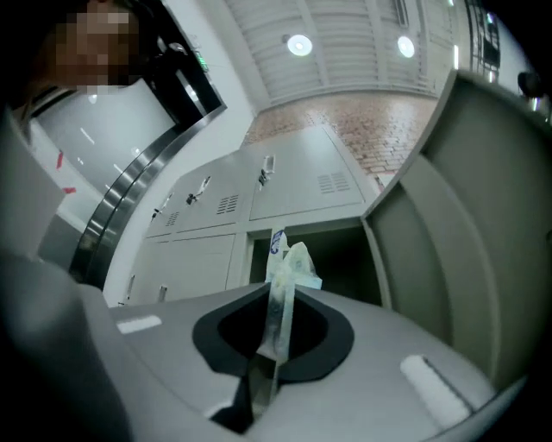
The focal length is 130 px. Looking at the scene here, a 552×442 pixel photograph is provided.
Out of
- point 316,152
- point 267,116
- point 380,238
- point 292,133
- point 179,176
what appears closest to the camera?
point 380,238

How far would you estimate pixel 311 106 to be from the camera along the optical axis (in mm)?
1887

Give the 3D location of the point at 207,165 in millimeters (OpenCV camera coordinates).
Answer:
(-369, -286, 613)

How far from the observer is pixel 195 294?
23.4 cm

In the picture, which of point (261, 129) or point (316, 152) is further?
point (261, 129)

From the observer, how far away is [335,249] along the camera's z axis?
0.340 m

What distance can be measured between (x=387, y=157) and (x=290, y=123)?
1445 millimetres

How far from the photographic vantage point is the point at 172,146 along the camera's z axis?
66.7cm

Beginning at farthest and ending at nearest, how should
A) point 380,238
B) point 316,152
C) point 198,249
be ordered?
1. point 316,152
2. point 198,249
3. point 380,238

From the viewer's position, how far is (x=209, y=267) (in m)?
0.263

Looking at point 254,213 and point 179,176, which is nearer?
point 254,213

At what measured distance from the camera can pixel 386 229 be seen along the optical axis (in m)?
0.168

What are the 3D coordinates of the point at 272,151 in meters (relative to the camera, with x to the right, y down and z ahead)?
(-0.019, -0.253, 0.454)

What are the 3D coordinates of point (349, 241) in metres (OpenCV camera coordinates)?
(0.179, 0.054, 0.296)

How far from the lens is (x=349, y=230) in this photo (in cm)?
25.0

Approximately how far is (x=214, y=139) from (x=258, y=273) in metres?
1.439

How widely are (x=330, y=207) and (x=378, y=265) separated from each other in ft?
0.449

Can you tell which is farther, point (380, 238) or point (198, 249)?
point (198, 249)

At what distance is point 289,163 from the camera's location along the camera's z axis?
0.376 m

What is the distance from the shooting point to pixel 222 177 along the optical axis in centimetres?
46.7

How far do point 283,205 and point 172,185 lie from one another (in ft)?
2.618

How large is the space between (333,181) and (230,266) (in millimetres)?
294

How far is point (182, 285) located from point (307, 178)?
0.411m
